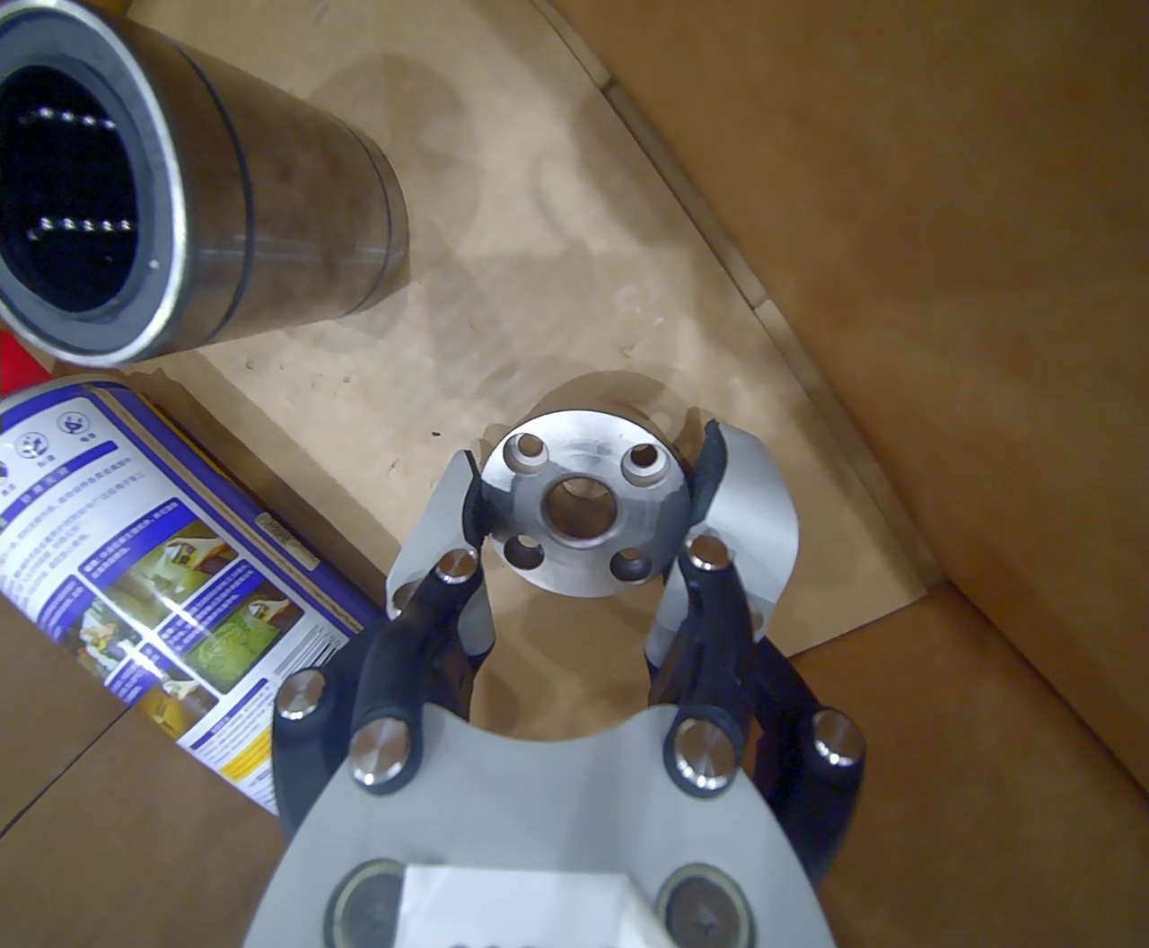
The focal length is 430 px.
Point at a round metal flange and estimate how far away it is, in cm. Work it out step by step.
Position in the image: (588, 502)
Edges: (493, 520), (686, 484)
Span in the image = √((686 - 493)² + (520 - 484)²) = 196 px
Actual span ≈ 4.8 cm
Depth = focal length · actual span / span in the image = 430 · 4.8 / 196 = 10.5 cm
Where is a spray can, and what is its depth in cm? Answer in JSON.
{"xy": [133, 551], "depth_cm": 11.0}
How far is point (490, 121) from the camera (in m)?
0.10
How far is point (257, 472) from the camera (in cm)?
15.2
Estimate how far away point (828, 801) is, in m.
0.06
